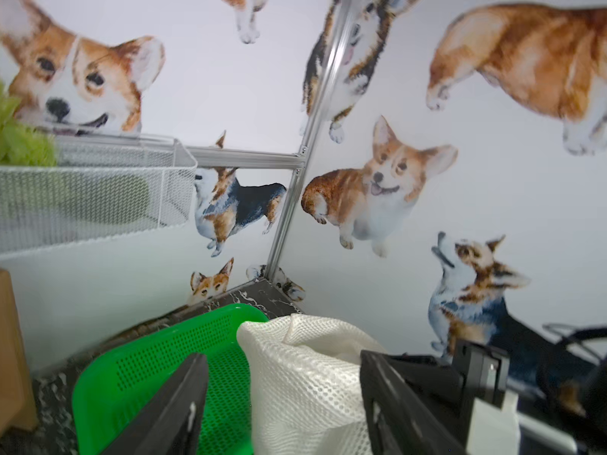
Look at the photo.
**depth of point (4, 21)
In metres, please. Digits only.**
0.259

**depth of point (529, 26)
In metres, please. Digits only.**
0.484

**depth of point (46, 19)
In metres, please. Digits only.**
0.283

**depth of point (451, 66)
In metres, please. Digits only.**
0.559

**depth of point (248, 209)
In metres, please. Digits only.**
0.734

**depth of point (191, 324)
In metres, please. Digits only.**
0.543

